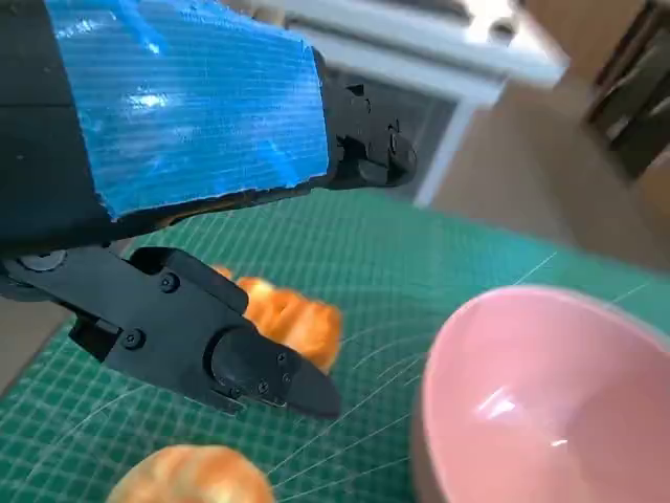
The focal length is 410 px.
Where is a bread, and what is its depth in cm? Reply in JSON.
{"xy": [180, 474], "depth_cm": 18.5}
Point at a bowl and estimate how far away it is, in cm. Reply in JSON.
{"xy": [542, 402], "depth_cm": 26.7}
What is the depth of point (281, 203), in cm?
40.5
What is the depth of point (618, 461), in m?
0.245
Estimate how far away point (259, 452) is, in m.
0.239
